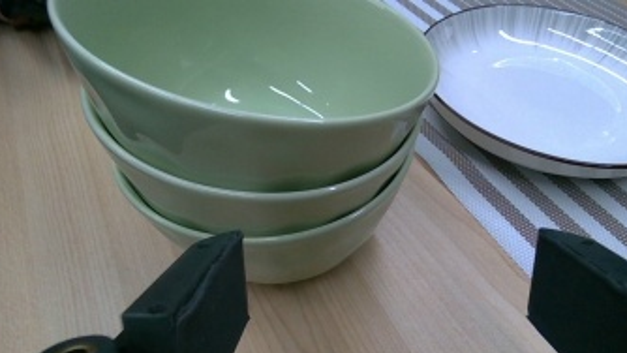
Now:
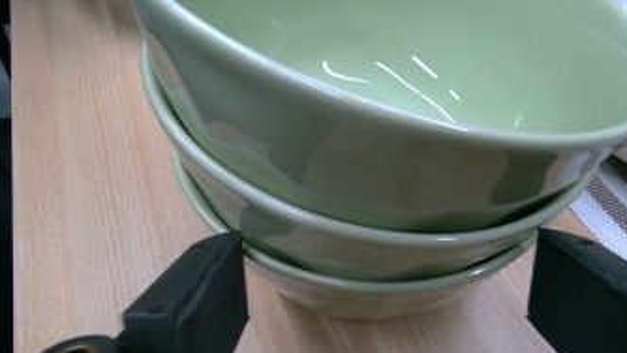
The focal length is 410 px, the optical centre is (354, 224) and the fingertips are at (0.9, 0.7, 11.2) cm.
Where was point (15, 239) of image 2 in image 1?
out of view
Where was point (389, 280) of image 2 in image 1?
[275, 235]
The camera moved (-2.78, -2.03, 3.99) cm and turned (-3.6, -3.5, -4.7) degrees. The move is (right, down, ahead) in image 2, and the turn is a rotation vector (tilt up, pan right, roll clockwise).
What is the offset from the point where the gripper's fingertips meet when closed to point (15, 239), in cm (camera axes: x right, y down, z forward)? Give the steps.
Match in image 1: out of view, so can't triangulate
Depth ≈ 17.3 cm
Right of the camera ≈ -14.5 cm
Down from the camera ≈ 0.6 cm
From the fingertips = (right, down, depth) − fingertips = (-14.5, 0.6, 17.3) − (0.9, 0.7, 11.2) = (-15.4, -0.1, 6.1) cm
Would the fingertips close on that exact spot? no
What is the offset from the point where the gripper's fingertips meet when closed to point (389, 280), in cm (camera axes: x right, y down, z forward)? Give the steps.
Match in image 1: (275, 235)
Lens distortion: small
Corrected for the turn = (275, 235) rotated by (3.6, 3.5, 4.7) degrees = (301, 204)
Parallax in x = 301 − 389 = -88 px
Pixels from centre = 301 − 354 = -53 px
Depth = (focal length × move right − pixels from centre × move ahead) ÷ parallax = (410 × (-2.78) − (-53) × 3.99) ÷ (-88) = (-1139.8 − (-211.47)) ÷ (-88) = -928.33 ÷ (-88) = 10.5 cm
Right of the camera = (x − centre x) × depth ÷ focal length = (389 − 354) × 10.5 ÷ 410 = 0.9 cm
Down from the camera = (y − centre y) × depth ÷ focal length = (280 − 224) × 10.5 ÷ 410 = 1.4 cm
From the fingertips = (right, down, depth) − fingertips = (0.9, 1.4, 10.5) − (0.9, 0.7, 11.2) = (0.0, 0.7, -0.7) cm
Would the fingertips close on that exact spot? yes
